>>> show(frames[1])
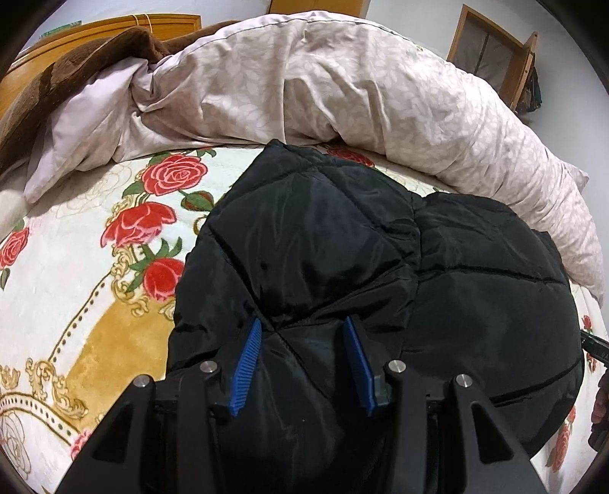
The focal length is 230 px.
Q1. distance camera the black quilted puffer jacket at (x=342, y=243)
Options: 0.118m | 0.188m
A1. 0.118m

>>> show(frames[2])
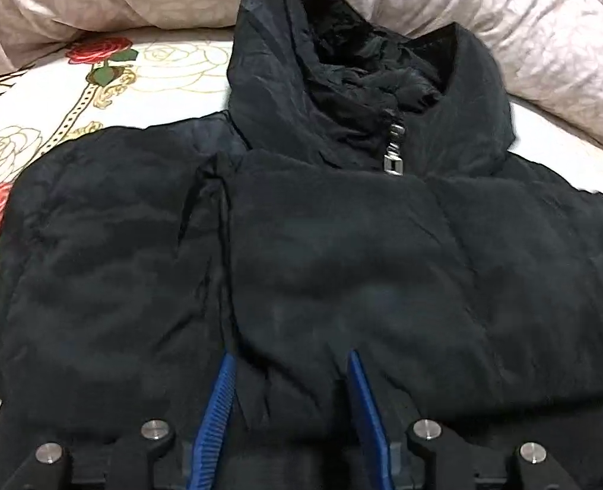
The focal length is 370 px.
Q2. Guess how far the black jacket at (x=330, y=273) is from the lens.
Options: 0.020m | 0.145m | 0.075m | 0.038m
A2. 0.145m

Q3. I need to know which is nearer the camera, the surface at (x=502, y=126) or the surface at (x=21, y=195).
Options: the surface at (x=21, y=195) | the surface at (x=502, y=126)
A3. the surface at (x=21, y=195)

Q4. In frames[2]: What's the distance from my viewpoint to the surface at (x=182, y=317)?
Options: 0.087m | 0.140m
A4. 0.140m

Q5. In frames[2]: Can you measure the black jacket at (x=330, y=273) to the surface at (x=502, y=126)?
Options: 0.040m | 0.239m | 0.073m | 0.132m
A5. 0.239m

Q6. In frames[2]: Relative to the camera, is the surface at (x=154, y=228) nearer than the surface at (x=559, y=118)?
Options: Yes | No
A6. Yes

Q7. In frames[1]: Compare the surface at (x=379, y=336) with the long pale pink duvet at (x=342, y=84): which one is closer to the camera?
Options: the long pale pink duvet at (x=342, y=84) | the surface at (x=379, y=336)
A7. the surface at (x=379, y=336)

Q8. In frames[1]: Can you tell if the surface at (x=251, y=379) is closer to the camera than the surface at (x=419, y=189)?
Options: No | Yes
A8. Yes

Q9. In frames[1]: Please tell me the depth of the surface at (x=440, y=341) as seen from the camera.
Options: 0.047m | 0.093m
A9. 0.093m

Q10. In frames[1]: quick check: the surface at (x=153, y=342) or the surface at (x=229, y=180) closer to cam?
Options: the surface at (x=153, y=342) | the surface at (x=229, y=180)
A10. the surface at (x=153, y=342)

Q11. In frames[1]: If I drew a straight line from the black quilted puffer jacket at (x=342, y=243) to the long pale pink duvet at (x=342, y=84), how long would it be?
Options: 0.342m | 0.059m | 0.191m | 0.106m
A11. 0.342m

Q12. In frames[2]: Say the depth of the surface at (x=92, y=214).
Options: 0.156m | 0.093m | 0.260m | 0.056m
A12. 0.156m

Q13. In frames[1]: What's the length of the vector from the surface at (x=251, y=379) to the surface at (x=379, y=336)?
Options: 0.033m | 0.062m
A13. 0.062m

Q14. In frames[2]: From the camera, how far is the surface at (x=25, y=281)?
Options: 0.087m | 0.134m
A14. 0.134m

